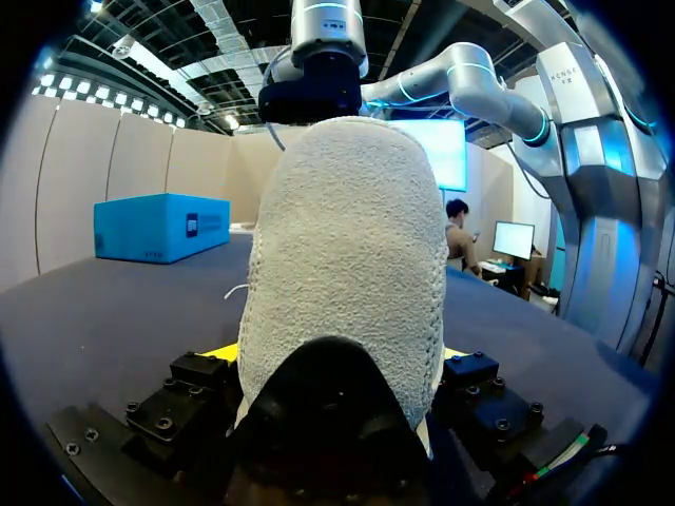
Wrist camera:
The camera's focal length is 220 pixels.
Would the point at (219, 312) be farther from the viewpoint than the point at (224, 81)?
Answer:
no
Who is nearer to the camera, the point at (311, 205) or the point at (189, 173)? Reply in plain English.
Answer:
Of the two, the point at (311, 205) and the point at (189, 173), the one nearest the camera is the point at (311, 205).
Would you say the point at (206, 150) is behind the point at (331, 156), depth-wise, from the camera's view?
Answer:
yes
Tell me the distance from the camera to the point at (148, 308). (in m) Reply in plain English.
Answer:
The estimated depth of the point at (148, 308) from the camera is 0.175 metres.
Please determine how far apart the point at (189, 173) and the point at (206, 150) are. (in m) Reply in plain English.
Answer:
As the crow flies, the point at (189, 173) to the point at (206, 150) is 0.356 metres.
